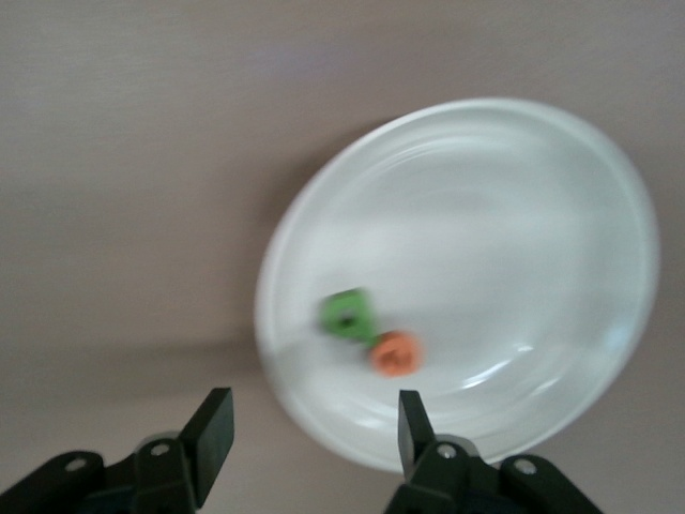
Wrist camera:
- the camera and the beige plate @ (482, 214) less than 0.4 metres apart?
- Yes.
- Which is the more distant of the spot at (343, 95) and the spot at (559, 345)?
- The spot at (559, 345).
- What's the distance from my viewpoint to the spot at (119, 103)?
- 0.183 metres.
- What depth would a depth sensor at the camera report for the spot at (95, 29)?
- 0.173 metres.
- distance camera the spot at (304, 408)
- 0.208 metres.
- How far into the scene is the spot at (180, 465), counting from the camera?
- 0.107 metres.
